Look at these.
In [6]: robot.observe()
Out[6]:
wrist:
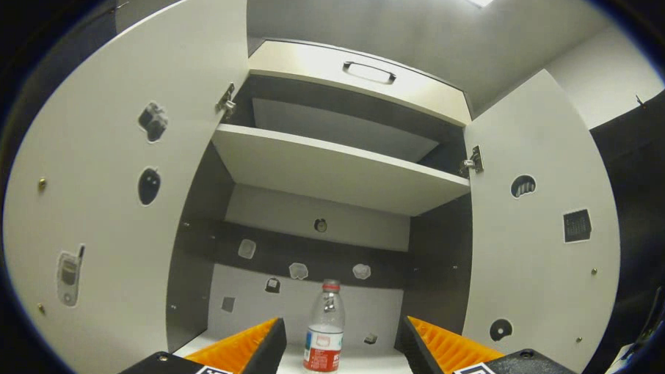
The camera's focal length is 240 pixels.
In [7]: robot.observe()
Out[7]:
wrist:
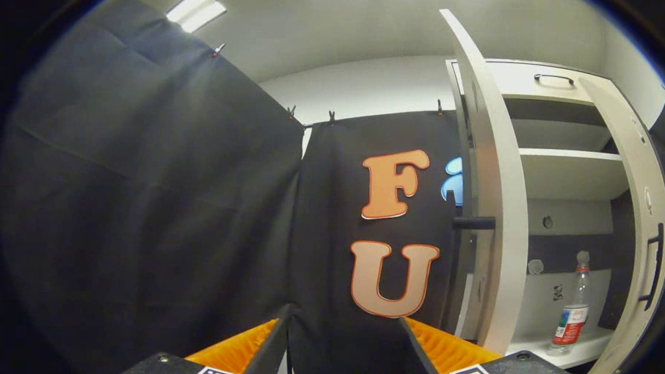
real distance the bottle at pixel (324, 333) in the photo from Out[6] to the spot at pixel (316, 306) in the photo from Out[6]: 5.3 centimetres
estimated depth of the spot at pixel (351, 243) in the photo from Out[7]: 87.2 centimetres
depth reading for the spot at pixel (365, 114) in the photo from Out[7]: 113.2 centimetres
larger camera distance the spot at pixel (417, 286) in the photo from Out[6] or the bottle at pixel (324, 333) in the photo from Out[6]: the spot at pixel (417, 286) in the photo from Out[6]
